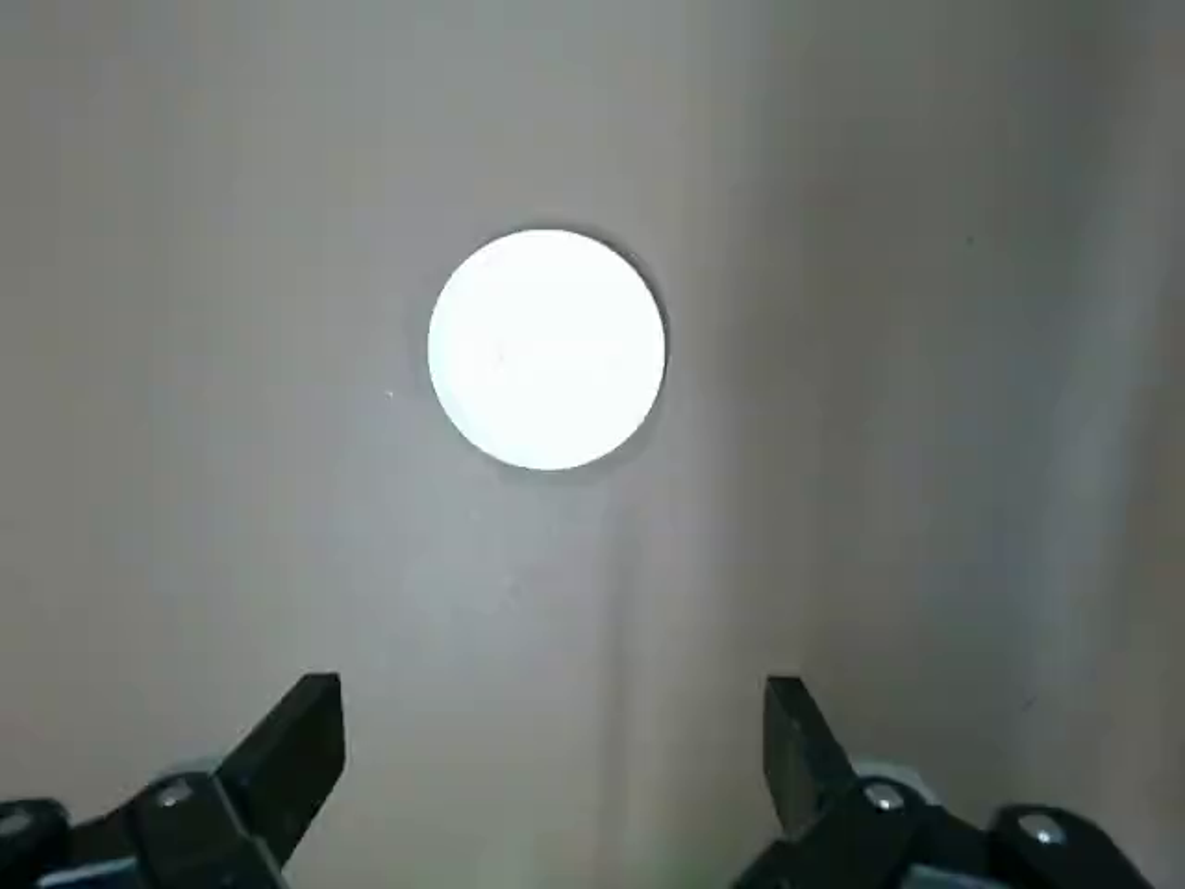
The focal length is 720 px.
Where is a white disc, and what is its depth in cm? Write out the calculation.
Location: (545, 332)
Edges: (547, 230), (547, 469)
Apparent size = 469 - 230 = 239 px
Actual size: about 18.7 cm
Distance from the camera = focal length * actual size / apparent size = 720 * 18.7 / 239 = 56.3 cm
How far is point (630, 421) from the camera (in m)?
0.57
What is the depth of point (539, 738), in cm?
63.7
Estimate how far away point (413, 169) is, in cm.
55.7
